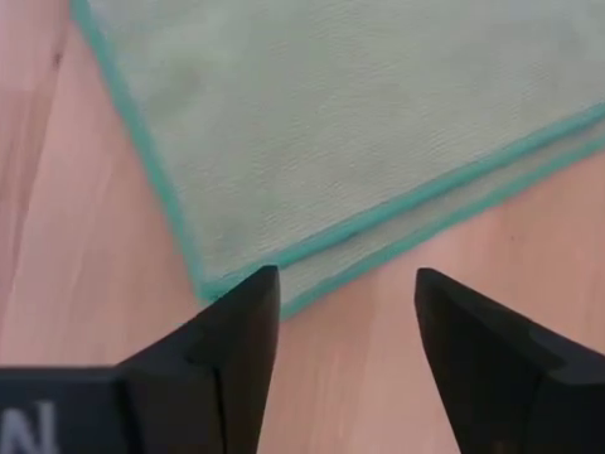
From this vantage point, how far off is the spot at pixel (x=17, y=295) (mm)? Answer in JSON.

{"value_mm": 164}

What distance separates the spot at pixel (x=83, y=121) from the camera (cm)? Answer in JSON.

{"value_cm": 17.2}

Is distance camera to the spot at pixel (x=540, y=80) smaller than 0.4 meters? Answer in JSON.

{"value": true}

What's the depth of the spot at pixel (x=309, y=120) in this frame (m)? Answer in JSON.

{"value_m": 0.182}

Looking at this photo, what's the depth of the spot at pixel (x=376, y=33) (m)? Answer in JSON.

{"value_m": 0.188}

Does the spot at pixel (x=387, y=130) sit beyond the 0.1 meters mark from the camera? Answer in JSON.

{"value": true}

